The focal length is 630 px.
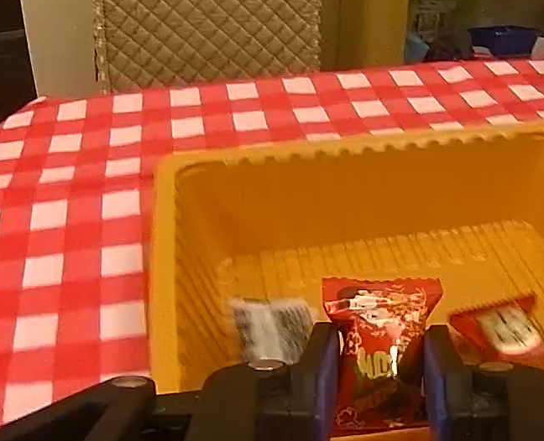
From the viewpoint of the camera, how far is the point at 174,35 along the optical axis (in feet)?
3.76

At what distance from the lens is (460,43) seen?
135.0 centimetres

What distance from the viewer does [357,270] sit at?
39.7cm

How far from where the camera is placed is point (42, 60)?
4.579 feet

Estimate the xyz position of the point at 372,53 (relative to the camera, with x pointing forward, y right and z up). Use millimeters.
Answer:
(1209, 195, 335)

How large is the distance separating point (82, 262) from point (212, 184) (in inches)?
4.20

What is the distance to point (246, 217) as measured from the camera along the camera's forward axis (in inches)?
15.89

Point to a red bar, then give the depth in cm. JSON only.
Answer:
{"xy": [506, 327], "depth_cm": 31.1}

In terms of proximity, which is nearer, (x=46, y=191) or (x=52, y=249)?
(x=52, y=249)

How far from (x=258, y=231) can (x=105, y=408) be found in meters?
0.32

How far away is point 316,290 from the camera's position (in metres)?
0.39

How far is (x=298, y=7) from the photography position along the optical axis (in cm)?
116.1

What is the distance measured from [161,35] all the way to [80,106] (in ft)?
1.97

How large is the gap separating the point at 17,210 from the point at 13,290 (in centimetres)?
8.4

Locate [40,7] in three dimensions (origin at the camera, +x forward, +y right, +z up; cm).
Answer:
(131.7, -54.9, 47.5)

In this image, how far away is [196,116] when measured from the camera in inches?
22.32

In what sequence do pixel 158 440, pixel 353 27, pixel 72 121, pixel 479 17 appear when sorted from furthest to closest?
pixel 479 17
pixel 353 27
pixel 72 121
pixel 158 440

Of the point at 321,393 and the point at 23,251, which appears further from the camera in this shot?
the point at 23,251

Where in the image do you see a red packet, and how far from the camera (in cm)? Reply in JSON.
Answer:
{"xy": [380, 348], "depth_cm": 14.8}

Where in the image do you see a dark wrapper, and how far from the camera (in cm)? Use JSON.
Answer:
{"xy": [271, 324], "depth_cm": 33.1}
